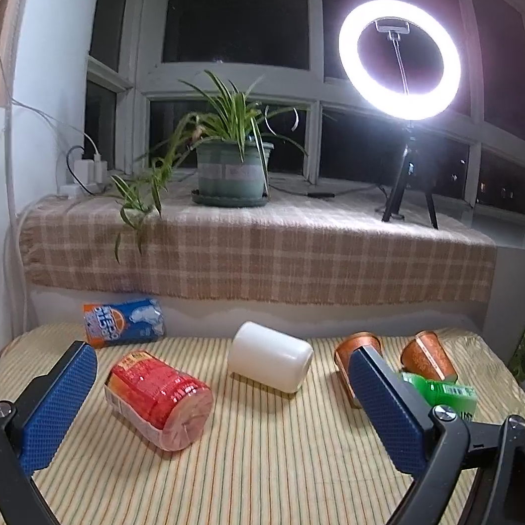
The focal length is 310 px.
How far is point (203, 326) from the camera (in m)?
0.504
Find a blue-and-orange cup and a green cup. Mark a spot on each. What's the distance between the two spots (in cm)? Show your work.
Blue-and-orange cup: at (124, 321), depth ≈ 43.5 cm
Green cup: at (442, 393), depth ≈ 26.6 cm
Difference in the image plane ≈ 41.0 cm
Depth difference = 43.5 − 26.6 = 16.9 cm
Distance = √(difference in the image plane² + depth difference²) = √(41.0² + 16.9²) = 44.3 cm
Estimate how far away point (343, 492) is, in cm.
22.1
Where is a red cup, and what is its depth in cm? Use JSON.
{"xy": [158, 400], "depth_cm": 25.8}
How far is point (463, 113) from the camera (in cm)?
100.8
